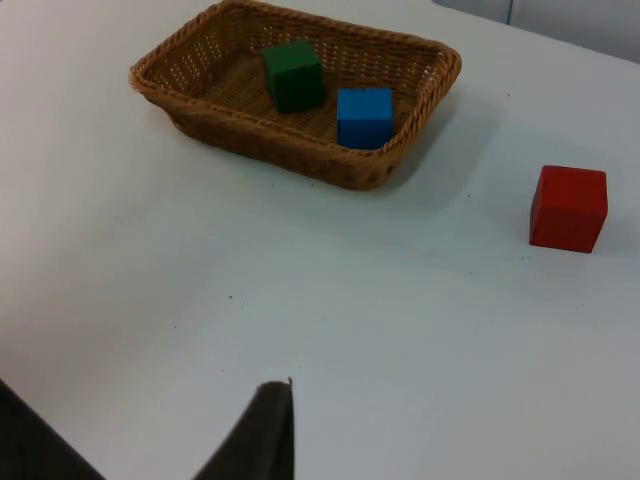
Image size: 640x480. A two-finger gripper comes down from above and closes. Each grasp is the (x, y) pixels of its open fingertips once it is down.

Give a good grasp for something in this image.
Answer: [[519, 208], [610, 220]]

